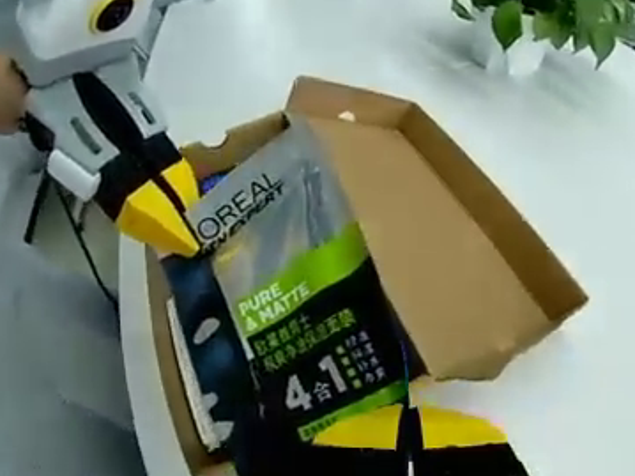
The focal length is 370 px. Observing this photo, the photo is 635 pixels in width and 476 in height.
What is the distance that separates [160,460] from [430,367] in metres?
0.245

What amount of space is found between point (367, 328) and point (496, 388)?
0.609ft

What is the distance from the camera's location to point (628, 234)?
0.313 meters

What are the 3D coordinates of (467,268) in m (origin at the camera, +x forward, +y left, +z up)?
(0.278, -0.118, -0.024)

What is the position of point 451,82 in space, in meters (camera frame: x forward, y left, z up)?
(0.536, -0.205, 0.254)

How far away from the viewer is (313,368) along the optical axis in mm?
146

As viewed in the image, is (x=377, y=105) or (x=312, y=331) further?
(x=377, y=105)

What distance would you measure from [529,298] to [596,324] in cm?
7.9

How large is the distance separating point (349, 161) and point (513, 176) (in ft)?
0.680

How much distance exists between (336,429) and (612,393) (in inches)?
11.19

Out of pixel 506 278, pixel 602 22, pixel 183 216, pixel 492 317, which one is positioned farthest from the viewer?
pixel 602 22

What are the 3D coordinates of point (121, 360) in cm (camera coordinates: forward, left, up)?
(33.4, 21.0, -12.0)

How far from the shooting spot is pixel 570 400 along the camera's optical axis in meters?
0.230

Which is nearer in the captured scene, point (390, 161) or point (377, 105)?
point (390, 161)

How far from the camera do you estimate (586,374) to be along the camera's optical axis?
239 mm

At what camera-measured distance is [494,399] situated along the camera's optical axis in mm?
248

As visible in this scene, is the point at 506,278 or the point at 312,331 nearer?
the point at 312,331

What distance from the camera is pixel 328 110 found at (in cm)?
38.7

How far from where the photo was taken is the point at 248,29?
2.671ft

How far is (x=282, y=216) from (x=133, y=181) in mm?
82

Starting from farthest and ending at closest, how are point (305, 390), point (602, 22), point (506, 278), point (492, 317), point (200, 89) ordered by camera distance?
point (200, 89)
point (602, 22)
point (506, 278)
point (492, 317)
point (305, 390)

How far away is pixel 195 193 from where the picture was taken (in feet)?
0.665

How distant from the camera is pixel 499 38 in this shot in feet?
1.361
